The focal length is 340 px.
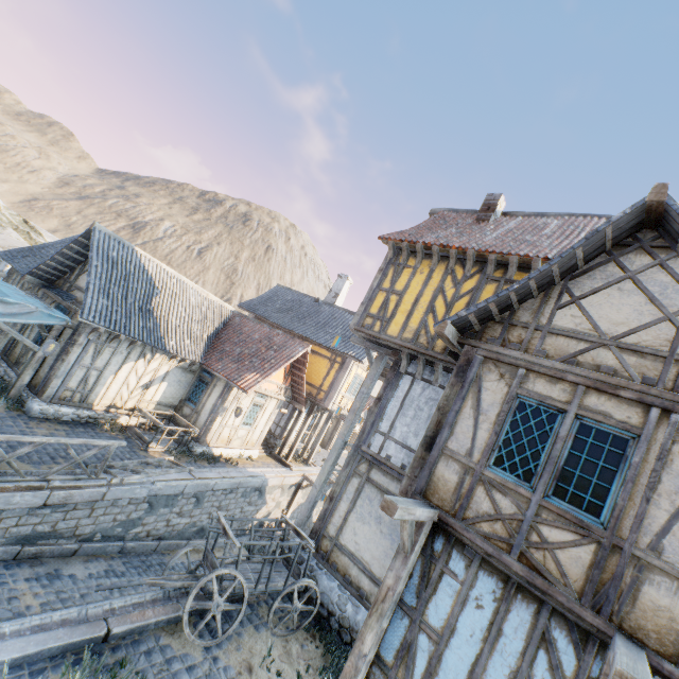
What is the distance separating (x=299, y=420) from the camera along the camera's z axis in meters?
19.9

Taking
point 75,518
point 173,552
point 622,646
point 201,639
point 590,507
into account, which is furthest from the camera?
point 173,552

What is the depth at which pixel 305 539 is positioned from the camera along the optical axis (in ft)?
24.8

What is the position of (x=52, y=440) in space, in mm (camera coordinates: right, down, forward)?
(-6535, 2307, 7730)

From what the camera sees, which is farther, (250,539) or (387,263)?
(387,263)

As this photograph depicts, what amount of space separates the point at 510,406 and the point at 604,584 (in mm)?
2444

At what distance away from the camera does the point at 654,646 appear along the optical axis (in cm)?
383

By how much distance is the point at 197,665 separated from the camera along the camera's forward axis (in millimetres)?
5664

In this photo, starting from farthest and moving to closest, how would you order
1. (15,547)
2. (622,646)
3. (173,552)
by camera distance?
(173,552) > (15,547) > (622,646)

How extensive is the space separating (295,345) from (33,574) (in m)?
11.2

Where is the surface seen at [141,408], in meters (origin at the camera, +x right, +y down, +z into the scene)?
(-7.50, 2.63, 12.87)

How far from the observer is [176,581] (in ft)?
21.9

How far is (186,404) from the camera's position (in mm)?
15297

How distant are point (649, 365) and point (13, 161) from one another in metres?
109

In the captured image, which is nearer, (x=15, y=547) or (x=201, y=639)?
(x=201, y=639)

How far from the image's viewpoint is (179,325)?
14.9 metres

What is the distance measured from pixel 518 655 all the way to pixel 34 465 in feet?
35.5

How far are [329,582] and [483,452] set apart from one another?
18.1 feet

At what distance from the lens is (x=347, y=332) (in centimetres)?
2058

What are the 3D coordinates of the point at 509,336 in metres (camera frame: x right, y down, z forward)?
(3.10, -0.05, 6.18)

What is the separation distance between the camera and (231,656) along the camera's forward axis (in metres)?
6.14

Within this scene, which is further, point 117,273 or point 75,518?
point 117,273

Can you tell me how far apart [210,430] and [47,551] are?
257 inches
